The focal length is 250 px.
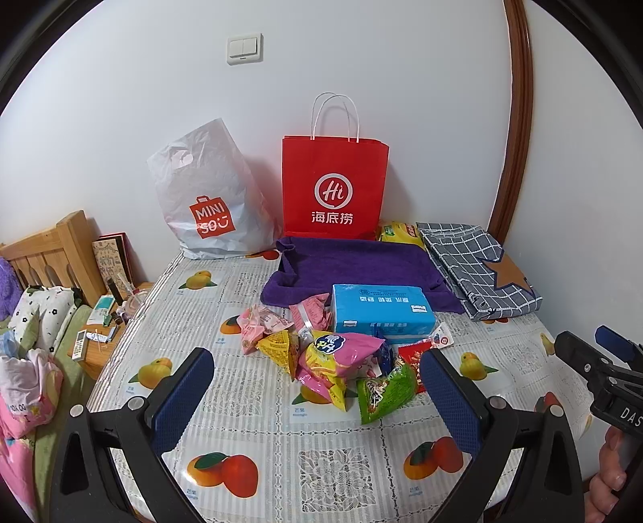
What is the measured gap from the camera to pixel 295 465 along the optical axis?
215 millimetres

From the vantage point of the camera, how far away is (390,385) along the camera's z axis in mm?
259

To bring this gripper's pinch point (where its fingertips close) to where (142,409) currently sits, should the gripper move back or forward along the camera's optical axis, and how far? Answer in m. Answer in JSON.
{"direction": "back", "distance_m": 0.073}

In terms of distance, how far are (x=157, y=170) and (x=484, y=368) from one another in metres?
0.747

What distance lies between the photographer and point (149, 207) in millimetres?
617

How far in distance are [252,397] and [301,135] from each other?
0.572 meters

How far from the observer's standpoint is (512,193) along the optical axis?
57.8 cm

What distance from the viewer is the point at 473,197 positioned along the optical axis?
2.126 feet

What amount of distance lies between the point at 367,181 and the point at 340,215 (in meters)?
0.103

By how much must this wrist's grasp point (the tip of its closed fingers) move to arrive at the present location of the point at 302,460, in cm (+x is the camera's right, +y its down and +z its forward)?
(-1.6, 16.6, 9.0)

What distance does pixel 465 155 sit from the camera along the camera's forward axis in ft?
1.868

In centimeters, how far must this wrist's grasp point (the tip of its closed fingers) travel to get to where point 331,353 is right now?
14.3

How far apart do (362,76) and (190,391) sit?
675 millimetres

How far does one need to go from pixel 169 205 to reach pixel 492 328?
0.743 m

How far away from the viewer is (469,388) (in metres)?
0.072

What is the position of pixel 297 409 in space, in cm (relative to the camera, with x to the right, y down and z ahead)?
(-2.5, 15.9, 27.4)

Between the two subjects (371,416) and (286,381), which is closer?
(371,416)

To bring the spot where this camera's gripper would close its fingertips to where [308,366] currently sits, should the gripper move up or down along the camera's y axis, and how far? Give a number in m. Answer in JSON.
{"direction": "down", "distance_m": 0.076}

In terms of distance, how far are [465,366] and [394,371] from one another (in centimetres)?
16.7

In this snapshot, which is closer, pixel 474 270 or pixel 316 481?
pixel 316 481

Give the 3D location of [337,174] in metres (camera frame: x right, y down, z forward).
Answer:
(0.043, -0.229, 0.506)

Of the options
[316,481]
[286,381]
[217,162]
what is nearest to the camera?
[316,481]

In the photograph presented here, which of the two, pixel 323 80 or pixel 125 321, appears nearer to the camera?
pixel 323 80

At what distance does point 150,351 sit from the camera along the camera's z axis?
32.5 centimetres

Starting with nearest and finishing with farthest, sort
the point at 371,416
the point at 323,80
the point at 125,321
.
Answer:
the point at 371,416, the point at 323,80, the point at 125,321

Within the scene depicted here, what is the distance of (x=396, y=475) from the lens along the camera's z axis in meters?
0.203

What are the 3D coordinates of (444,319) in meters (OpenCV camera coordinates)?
(0.241, 0.075, 0.422)
